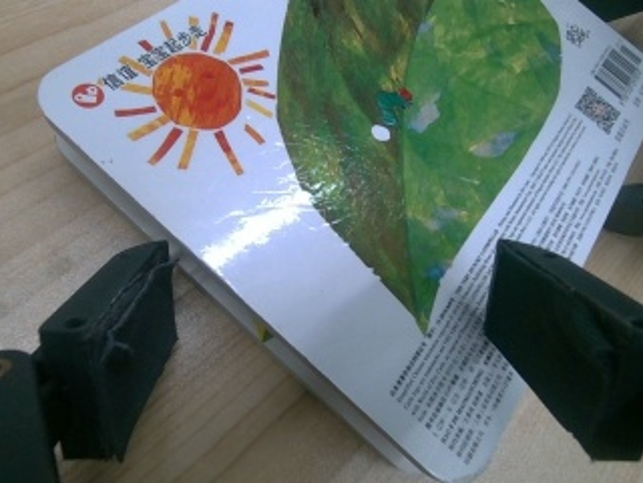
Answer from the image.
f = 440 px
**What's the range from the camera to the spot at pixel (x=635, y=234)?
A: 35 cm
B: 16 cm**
B

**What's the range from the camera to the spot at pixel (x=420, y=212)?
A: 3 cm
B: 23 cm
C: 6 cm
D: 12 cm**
D

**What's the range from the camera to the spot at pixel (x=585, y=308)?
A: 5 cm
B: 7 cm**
B

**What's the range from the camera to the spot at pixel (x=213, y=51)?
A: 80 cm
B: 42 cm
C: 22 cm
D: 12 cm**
D

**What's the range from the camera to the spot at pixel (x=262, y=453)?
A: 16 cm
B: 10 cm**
B

